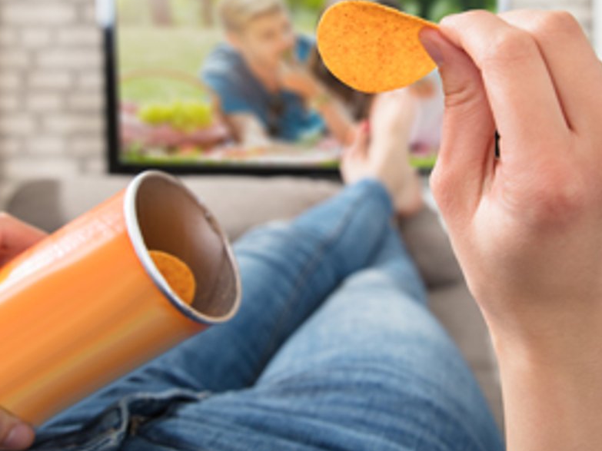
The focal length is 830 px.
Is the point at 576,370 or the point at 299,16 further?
the point at 299,16

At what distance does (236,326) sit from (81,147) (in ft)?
7.78

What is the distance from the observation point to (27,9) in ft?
9.65

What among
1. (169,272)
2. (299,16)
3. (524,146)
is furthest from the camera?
(299,16)

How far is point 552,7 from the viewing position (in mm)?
3089

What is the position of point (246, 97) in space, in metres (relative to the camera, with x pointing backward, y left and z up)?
(-2.88, 0.19, 0.45)

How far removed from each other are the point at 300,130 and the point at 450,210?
2539 mm

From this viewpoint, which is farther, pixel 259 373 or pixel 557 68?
pixel 259 373

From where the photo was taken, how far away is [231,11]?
2.86m

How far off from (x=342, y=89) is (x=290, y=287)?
2.04m

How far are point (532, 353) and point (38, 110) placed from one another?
2.85m

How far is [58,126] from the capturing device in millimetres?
3024

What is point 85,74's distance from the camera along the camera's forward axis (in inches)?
118

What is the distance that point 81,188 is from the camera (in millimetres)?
1544

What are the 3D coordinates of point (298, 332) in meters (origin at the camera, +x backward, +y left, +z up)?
(-0.84, 0.00, -0.11)

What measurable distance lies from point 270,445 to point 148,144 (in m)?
2.44

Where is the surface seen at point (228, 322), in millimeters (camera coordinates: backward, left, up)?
(-824, 72, -96)

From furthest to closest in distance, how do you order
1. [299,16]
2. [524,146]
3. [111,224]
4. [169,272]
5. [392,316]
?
[299,16]
[392,316]
[169,272]
[111,224]
[524,146]

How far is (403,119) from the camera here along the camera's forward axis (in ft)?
5.82

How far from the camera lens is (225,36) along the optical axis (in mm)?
2867

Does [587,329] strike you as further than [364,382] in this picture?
No

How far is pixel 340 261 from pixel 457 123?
26.2 inches

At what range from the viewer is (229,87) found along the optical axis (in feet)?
9.45
